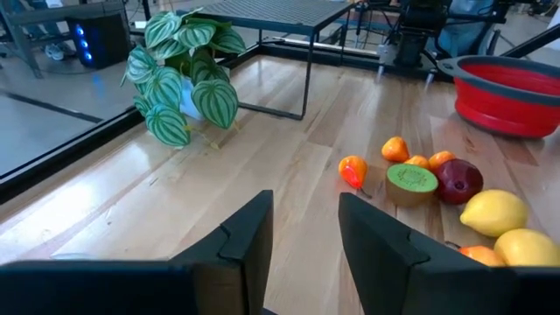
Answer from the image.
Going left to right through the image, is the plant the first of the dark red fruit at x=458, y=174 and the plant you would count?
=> yes
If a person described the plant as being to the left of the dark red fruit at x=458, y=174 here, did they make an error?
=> no
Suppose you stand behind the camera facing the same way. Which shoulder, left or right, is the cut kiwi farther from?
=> left
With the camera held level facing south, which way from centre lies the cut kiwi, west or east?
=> west
